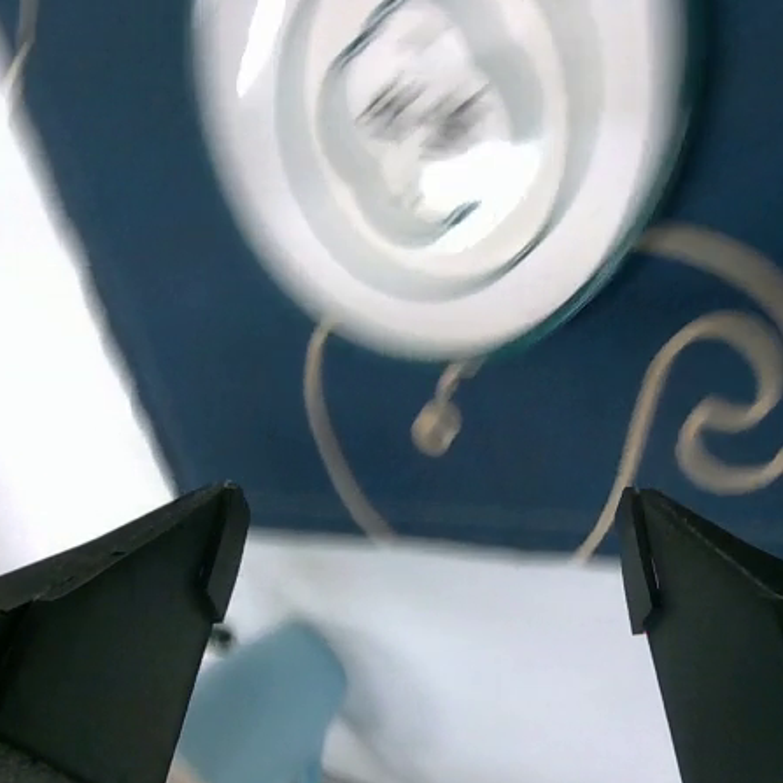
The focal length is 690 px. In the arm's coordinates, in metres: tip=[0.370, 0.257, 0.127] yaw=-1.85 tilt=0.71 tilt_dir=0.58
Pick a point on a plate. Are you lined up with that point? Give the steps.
Plate: at (442, 167)
Going straight down, the gripper lands at: (615, 359)
Gap right in the image ≈ -0.065 m
Gap up in the image ≈ 0.058 m
Image right, in the arm's axes = (cos(yaw), sin(yaw)) = (cos(-1.85), sin(-1.85)) = (-0.276, -0.961)
Image up, in the arm's axes = (-sin(yaw), cos(yaw)) = (0.961, -0.276)
Move = gap right × image right + gap up × image up = -0.065 × (-0.276, -0.961) + 0.058 × (0.961, -0.276) = (0.074, 0.046) m
Target = tip + move = (0.370, 0.257) + (0.074, 0.046) = (0.444, 0.303) m
Length of the move = √(0.074² + 0.046²) = 0.087 m
Lined up (within 0.02 m)? 0.087 ≥ 0.02, so no
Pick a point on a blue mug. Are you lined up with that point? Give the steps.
Blue mug: at (261, 710)
Going straight down, the gripper lands at: (615, 359)
Gap right in the image ≈ -0.140 m
Gap up in the image ≈ -0.195 m
Image right, in the arm's axes = (cos(yaw), sin(yaw)) = (cos(-1.85), sin(-1.85)) = (-0.276, -0.961)
Image up, in the arm's axes = (-sin(yaw), cos(yaw)) = (0.961, -0.276)
Move = gap right × image right + gap up × image up = -0.140 × (-0.276, -0.961) + (-0.195) × (0.961, -0.276) = (-0.149, 0.188) m
Target = tip + move = (0.370, 0.257) + (-0.149, 0.188) = (0.221, 0.445) m
Length of the move = √((-0.149)² + 0.188²) = 0.240 m
Lined up (within 0.02 m)? 0.240 ≥ 0.02, so no
